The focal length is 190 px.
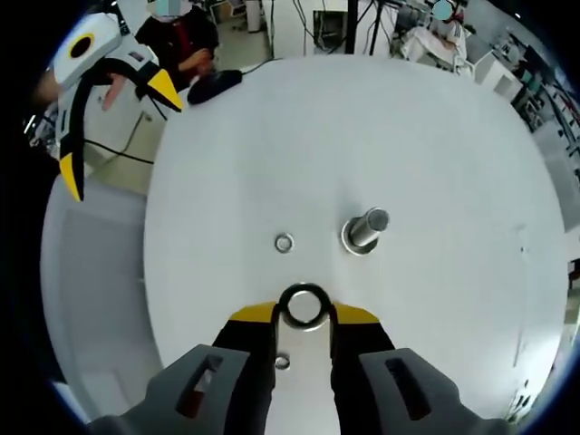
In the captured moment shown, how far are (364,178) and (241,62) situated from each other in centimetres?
36.9

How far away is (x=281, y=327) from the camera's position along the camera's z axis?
16.3 cm

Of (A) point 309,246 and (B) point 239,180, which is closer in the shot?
(A) point 309,246

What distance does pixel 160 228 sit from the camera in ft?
0.66

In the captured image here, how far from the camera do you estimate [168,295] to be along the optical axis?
0.581ft

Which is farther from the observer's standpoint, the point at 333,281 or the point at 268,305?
the point at 333,281

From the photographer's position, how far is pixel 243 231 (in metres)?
0.19

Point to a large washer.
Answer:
[305,305]

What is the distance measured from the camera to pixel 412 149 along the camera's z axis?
207mm

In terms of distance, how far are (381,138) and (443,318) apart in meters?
0.23

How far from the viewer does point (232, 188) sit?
0.21 metres

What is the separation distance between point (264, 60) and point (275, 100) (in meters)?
0.16

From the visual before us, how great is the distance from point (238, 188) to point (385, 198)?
0.531 feet

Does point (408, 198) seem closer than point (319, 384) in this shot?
No

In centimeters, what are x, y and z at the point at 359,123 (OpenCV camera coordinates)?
(8.4, -13.0, 22.3)

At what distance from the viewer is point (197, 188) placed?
0.21 m

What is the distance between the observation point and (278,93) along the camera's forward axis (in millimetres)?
252

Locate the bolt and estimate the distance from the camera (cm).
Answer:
(364, 229), 12.7 cm

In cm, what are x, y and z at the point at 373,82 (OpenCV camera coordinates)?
(13.7, -24.6, 25.2)
